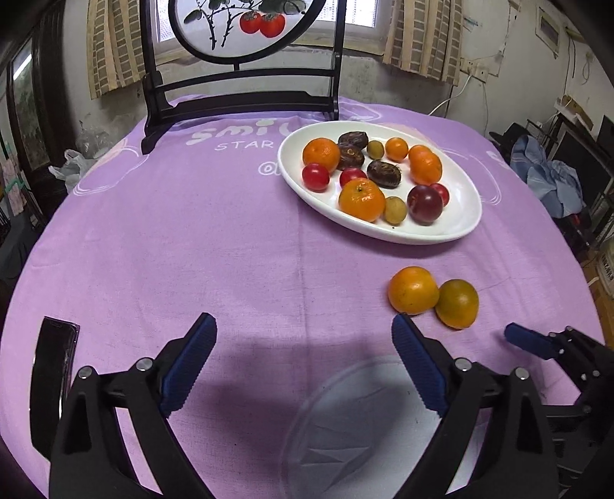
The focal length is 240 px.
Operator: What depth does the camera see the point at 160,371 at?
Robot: about 2.6 inches
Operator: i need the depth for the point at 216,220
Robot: about 8.8 inches
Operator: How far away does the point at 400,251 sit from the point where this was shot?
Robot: about 8.3 inches
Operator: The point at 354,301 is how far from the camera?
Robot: about 7.0 inches
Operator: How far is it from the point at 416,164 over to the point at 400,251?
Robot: about 5.1 inches
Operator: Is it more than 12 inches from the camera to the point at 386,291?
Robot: nope
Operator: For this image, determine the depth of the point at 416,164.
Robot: about 10.1 inches
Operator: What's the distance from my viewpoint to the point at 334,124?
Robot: about 12.6 inches
